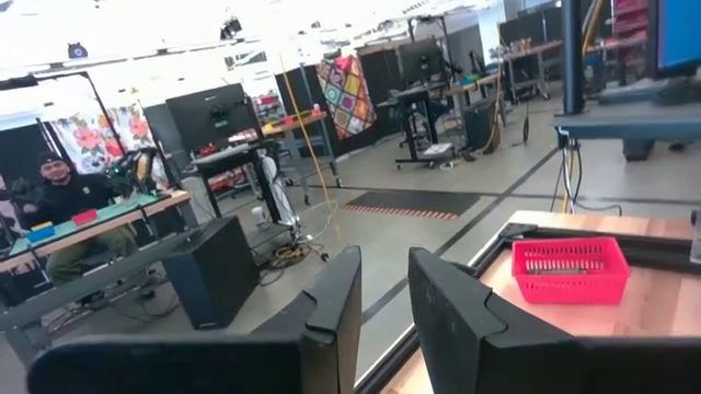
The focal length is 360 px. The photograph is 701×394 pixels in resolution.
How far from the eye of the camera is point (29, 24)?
349.1 centimetres

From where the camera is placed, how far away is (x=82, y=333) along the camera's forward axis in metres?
2.68

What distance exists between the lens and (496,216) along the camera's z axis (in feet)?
8.96

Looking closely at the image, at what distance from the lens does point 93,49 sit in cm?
388.7

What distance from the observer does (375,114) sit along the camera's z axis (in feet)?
19.14

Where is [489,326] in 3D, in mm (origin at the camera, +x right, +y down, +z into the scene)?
(23, 22, 61)

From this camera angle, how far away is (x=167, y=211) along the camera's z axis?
9.122ft

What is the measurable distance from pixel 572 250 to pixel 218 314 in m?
2.17

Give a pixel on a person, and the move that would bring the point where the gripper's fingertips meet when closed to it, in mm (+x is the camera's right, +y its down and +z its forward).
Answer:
(60, 197), offset (-2170, -40, 2479)

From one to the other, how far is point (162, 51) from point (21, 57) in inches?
52.85

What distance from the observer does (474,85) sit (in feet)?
14.86

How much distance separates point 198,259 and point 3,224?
1344 mm

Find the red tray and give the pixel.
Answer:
[570,269]

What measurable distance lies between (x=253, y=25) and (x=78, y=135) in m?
2.74

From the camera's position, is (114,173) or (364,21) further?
(364,21)

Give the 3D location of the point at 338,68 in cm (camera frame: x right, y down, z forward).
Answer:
(-22.6, -205.1, 550.3)

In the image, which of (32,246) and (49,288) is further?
(49,288)

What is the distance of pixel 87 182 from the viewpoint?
2717 millimetres

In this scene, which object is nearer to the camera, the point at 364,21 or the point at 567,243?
the point at 567,243
